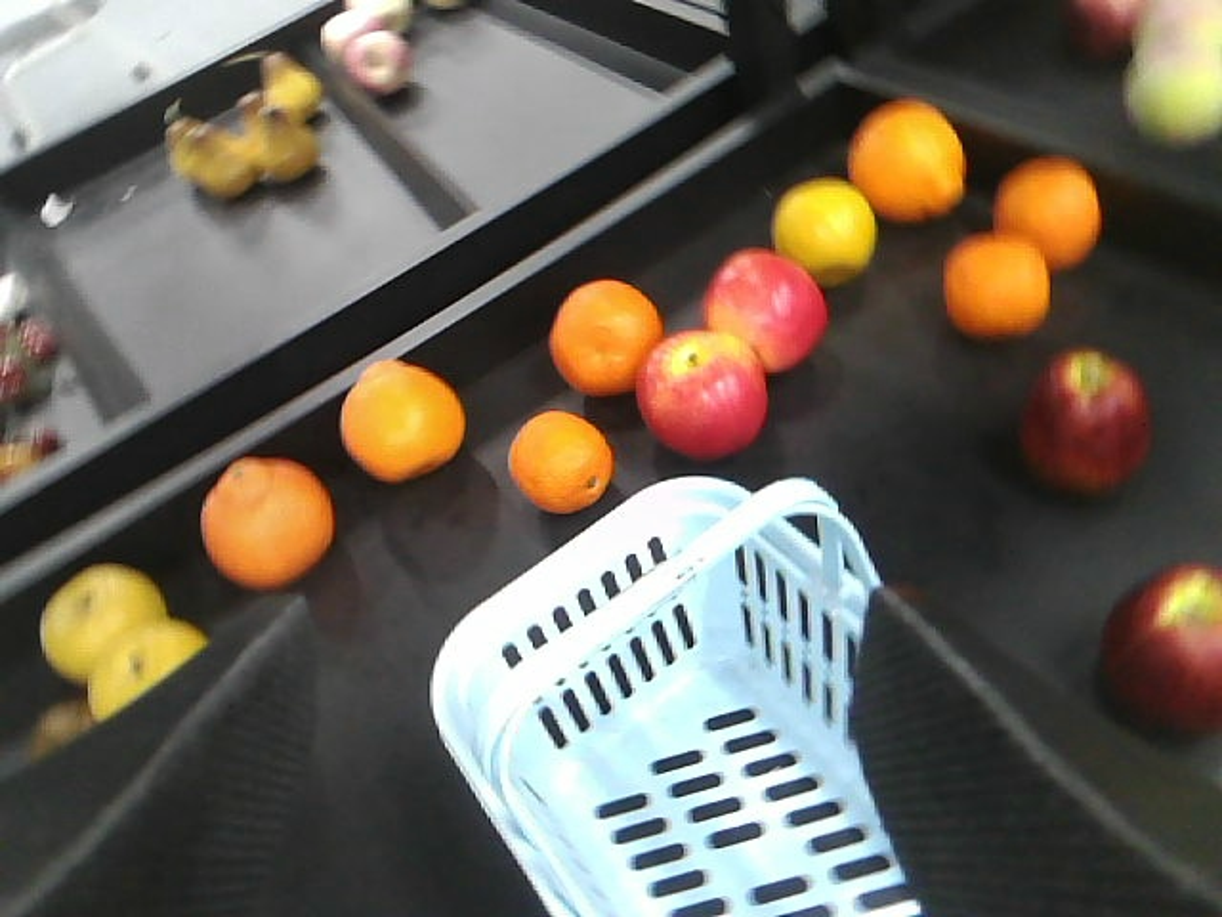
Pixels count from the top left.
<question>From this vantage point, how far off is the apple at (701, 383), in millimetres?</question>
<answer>652mm from the camera.</answer>
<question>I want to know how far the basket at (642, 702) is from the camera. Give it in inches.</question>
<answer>About 22.7in from the camera.</answer>
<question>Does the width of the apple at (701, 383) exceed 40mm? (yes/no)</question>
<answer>yes</answer>
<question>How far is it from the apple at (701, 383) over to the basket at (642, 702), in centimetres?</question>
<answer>About 21.7cm apart.</answer>
